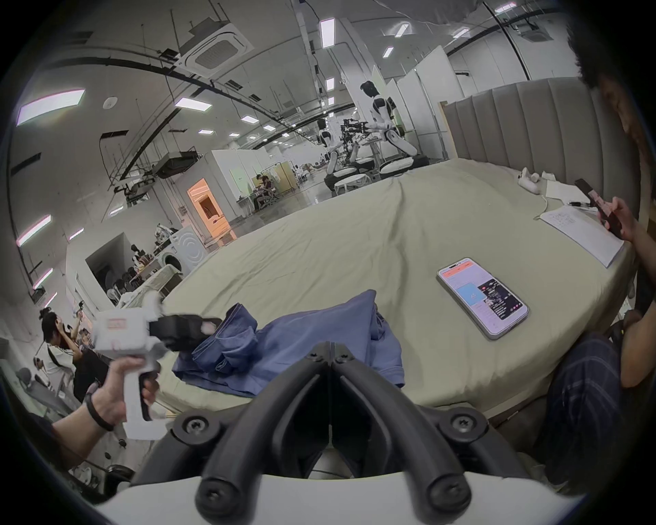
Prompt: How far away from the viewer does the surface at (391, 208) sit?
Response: 60.9cm.

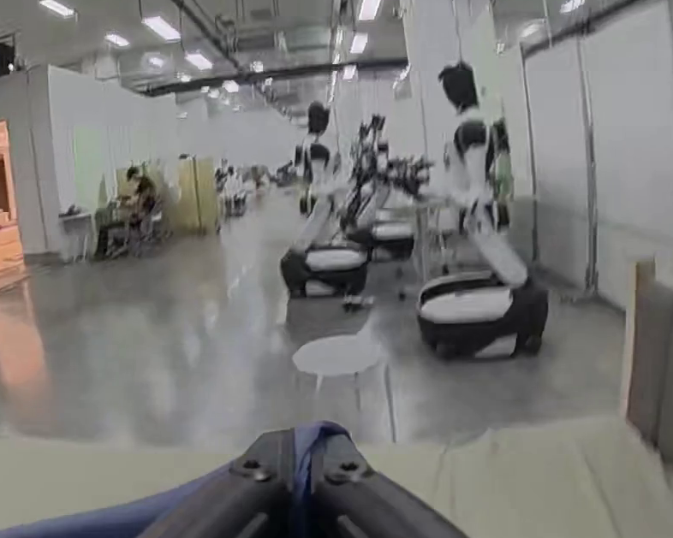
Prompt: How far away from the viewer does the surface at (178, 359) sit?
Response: 300.3cm.

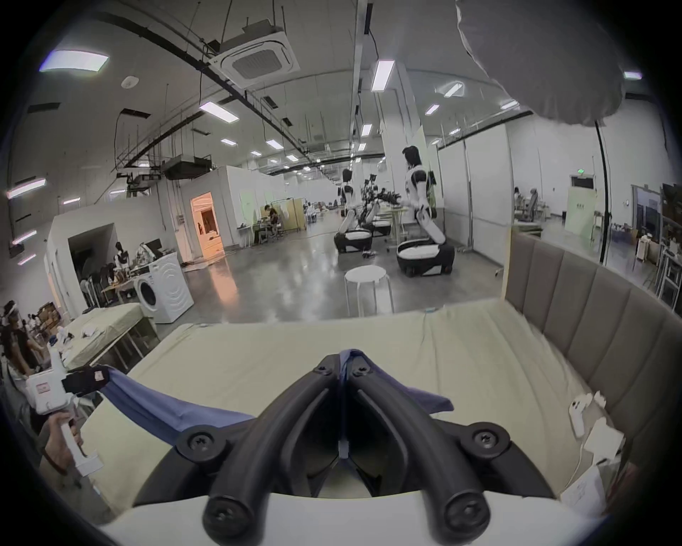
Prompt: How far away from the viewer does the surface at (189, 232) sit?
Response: 649.1cm.

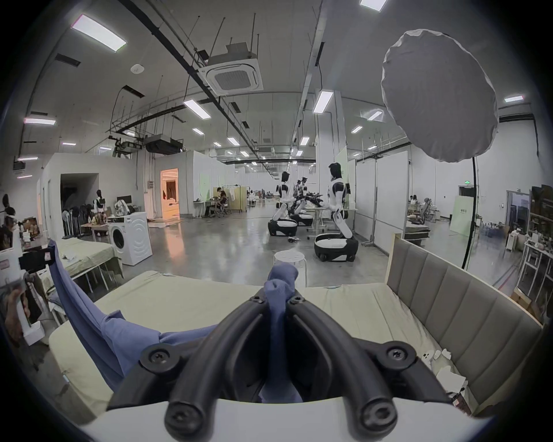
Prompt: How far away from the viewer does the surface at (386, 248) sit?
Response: 253.8cm.

